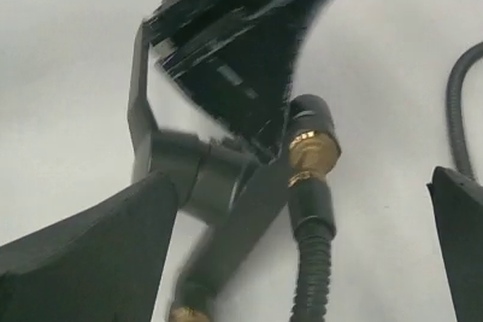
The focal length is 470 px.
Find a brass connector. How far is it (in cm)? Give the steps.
Location: (313, 148)
Edge pixels: (289, 158), (337, 158)
Span in the image = 337 − 289 = 48 px
Real span ≈ 2.5 cm
Distance from the camera = focal length × real span ÷ span in the image = 470 × 2.5 ÷ 48 = 24.5 cm
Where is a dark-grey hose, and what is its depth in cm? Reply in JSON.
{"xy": [313, 314], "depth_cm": 18.8}
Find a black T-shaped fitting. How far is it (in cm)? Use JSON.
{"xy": [212, 180], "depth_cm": 27.7}
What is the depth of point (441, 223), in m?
0.140
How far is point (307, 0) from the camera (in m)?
0.210
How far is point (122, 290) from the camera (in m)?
0.108
